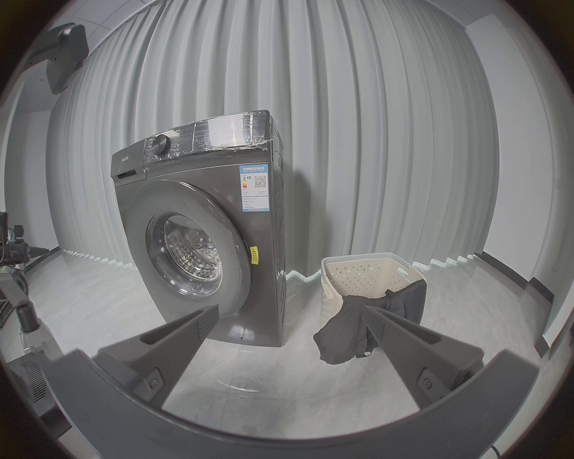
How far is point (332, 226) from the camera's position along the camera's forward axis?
98.7cm

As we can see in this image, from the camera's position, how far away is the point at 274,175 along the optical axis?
0.378 m

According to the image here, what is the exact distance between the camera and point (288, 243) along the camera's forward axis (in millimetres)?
999

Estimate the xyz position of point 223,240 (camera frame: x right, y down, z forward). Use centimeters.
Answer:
(-15.5, 2.6, 36.5)

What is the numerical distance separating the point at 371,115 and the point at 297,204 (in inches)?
28.07

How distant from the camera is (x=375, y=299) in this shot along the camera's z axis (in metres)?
0.426

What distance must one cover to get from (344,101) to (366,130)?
0.215 metres

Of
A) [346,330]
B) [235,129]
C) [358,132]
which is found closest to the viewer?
[235,129]

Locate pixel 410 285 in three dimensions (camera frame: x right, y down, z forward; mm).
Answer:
(428, 194, 437)

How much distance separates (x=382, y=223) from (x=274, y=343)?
97.4 cm

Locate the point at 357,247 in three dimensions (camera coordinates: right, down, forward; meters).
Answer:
(0.486, 0.126, 1.026)

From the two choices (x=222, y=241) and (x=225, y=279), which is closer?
(x=222, y=241)

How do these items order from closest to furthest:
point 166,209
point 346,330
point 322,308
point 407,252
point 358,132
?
point 166,209, point 346,330, point 322,308, point 358,132, point 407,252

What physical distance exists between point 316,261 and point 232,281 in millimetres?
727

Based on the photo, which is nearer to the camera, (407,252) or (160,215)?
(160,215)

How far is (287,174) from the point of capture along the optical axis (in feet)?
2.845

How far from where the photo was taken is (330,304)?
1.671 ft

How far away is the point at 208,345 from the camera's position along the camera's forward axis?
562 millimetres

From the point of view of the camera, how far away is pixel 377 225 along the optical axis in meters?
0.930

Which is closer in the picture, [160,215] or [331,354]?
[160,215]

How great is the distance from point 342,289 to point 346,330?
0.982ft

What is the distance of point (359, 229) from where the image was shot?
984 millimetres

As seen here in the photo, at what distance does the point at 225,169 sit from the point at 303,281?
2.937 ft
